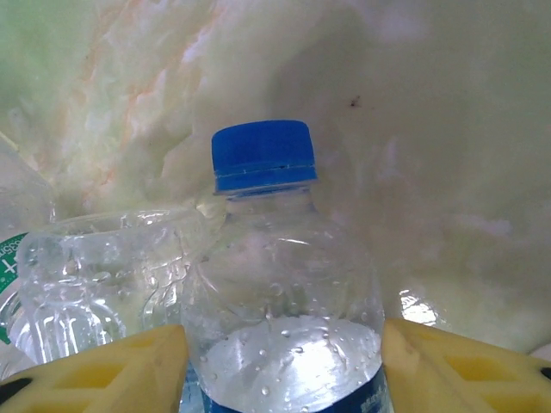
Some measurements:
Does the blue cap located at [267, 152] miss out on being the more distant of it and the bottle located at [26, 194] from the lens?
A. no B. yes
Answer: B
If someone said the camera shows the bottle located at [26, 194] on the gripper's left, would you disagree or agree?
A. agree B. disagree
Answer: A
Which way, rightward or leftward in the camera's view, must the bottle located at [26, 194] be slid to knock into the blue cap located at [267, 152]?
A. rightward B. leftward
Answer: A
